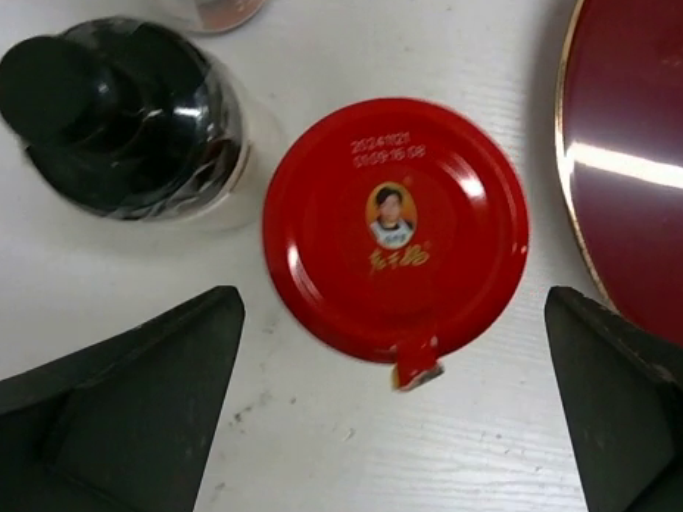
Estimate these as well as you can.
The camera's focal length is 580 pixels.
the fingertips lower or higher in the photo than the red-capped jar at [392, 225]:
lower
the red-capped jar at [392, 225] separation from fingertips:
21 millimeters
